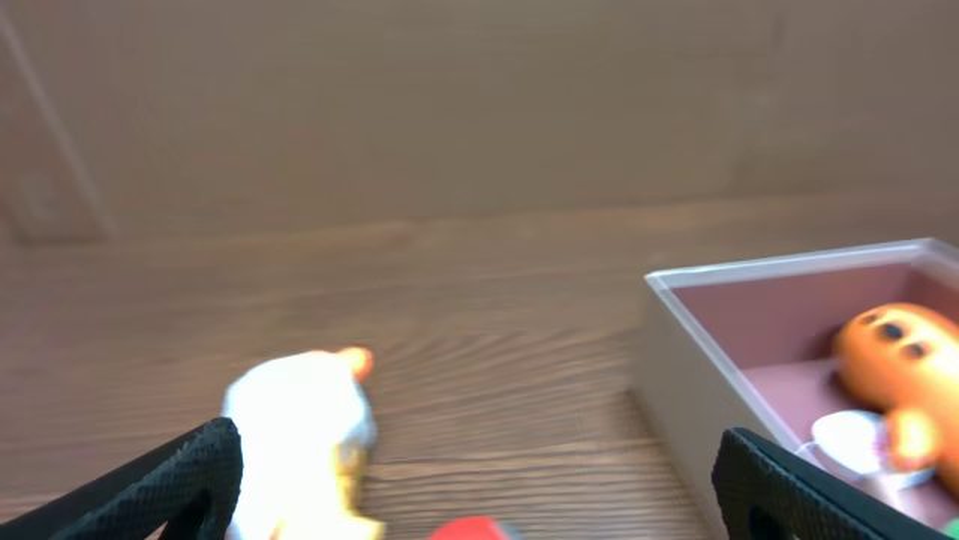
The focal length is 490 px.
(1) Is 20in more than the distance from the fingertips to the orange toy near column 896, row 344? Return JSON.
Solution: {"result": true}
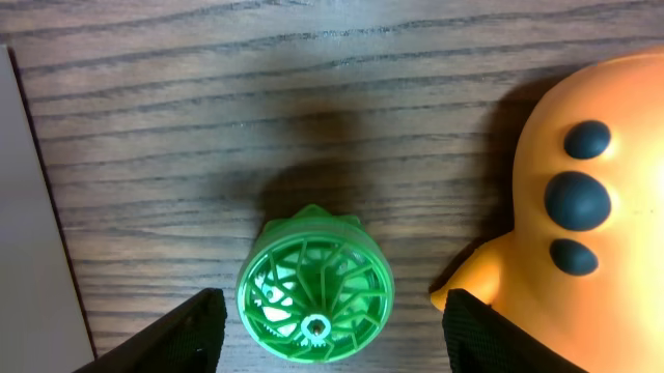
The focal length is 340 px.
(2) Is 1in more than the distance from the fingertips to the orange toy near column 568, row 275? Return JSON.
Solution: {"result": false}
